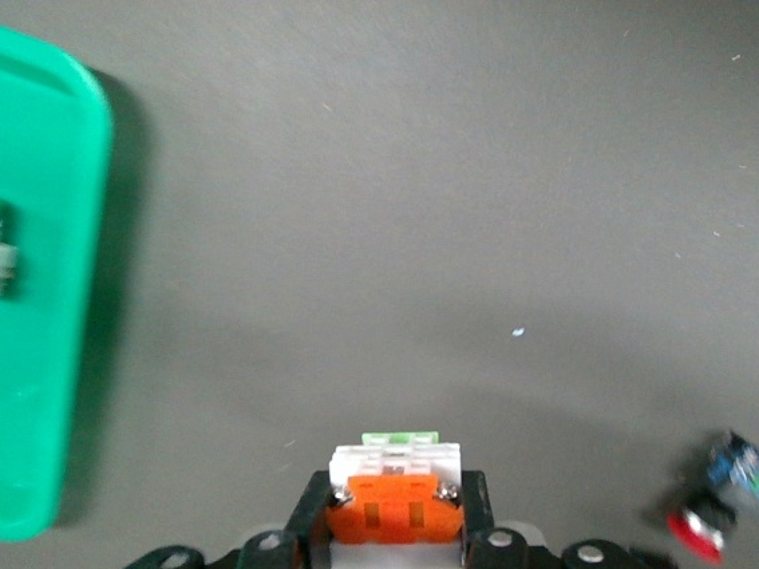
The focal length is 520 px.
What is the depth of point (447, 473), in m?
0.144
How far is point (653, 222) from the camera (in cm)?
30.9
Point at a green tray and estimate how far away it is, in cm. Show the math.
Position in the image: (55, 113)
Edges: (55, 47), (55, 516)
Apparent size = 516 − 47 = 469 px
Physical size ≈ 30.0 cm
Distance from the camera = focal length × physical size ÷ apparent size = 520 × 30.0 ÷ 469 = 33.3 cm
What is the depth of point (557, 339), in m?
0.332
